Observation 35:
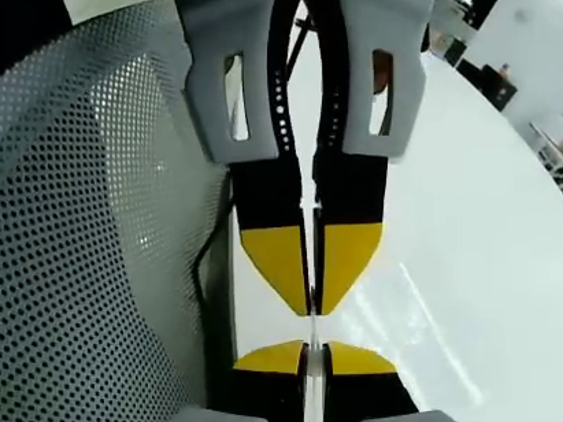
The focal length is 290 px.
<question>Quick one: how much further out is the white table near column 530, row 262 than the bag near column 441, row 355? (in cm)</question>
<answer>13.9</answer>
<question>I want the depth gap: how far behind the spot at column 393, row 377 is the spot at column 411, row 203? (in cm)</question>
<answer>25.3</answer>
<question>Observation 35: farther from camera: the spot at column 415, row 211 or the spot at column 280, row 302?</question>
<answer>spot at column 415, row 211</answer>
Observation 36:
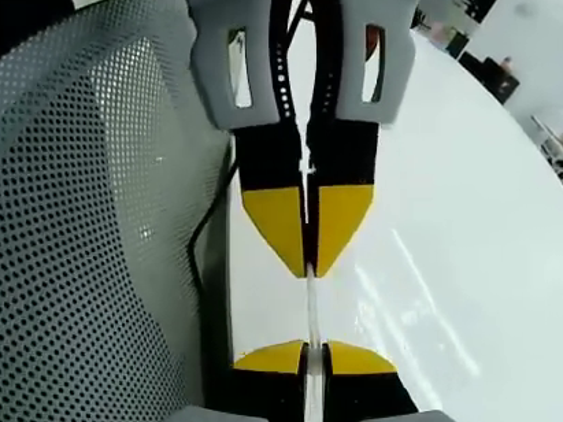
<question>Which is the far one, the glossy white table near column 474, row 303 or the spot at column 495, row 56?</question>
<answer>spot at column 495, row 56</answer>
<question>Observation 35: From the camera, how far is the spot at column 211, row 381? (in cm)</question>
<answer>16.0</answer>
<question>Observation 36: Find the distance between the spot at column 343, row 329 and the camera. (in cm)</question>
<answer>19.7</answer>
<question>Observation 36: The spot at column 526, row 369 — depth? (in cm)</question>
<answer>20.5</answer>
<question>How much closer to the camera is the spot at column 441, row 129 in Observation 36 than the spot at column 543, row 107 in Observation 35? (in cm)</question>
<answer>109.0</answer>
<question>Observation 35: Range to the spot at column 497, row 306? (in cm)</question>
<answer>26.3</answer>
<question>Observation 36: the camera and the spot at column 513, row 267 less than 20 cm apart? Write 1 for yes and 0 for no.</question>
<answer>0</answer>
